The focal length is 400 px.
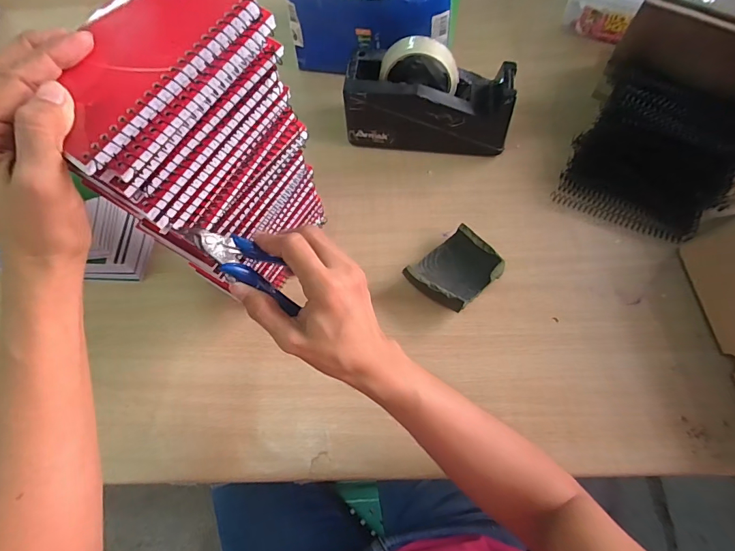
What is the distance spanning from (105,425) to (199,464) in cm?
12.3

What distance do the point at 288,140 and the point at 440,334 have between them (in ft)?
0.870

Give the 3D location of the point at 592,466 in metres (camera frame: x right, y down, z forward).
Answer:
(0.231, 0.196, 0.407)

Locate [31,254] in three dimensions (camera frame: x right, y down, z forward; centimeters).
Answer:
(-18.7, -1.1, 22.3)

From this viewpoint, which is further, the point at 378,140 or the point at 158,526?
the point at 158,526

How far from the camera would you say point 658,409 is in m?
0.427

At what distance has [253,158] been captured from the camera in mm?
311

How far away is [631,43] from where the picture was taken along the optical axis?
1.801 ft

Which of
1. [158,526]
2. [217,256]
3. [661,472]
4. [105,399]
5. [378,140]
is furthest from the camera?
[158,526]

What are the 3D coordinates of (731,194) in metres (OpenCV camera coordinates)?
(0.423, -0.094, 0.464)

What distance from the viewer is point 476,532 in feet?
1.584

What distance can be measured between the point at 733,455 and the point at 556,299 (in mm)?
229

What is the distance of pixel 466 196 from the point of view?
527mm

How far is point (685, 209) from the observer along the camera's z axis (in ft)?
1.593

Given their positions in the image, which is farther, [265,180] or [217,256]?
[265,180]

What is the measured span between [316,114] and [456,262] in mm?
323

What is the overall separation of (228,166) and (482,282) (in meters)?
0.298

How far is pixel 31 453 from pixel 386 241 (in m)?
0.380

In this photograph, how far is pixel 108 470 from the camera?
41.9 cm

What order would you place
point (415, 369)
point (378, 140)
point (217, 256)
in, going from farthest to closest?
point (378, 140), point (415, 369), point (217, 256)

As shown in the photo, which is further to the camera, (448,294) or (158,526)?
(158,526)

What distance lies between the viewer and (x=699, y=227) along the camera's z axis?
0.497m

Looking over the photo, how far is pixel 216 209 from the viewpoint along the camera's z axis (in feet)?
0.987
